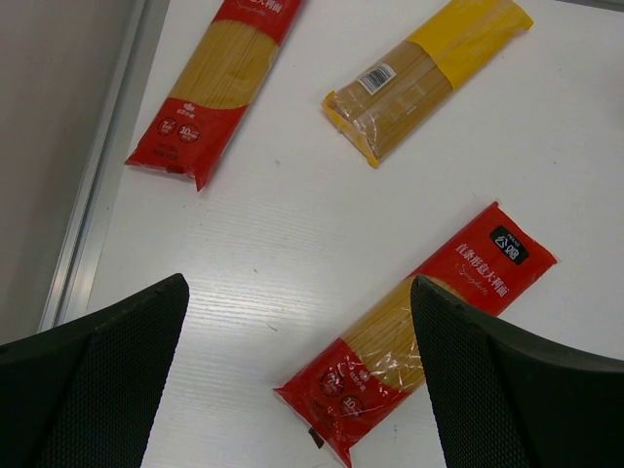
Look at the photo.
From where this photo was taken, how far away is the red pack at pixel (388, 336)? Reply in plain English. Around 344 mm.
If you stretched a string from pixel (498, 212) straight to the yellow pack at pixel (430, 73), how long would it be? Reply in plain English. Around 165 mm.
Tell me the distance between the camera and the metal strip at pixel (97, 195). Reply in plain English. I'd estimate 397 mm.
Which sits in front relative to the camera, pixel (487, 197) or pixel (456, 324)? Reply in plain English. pixel (456, 324)
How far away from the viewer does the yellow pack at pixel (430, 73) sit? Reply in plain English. It's 410 mm away.
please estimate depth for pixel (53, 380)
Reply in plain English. 75 mm from the camera.
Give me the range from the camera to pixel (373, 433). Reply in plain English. 349 mm, roughly.
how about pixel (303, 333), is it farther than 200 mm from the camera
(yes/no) yes
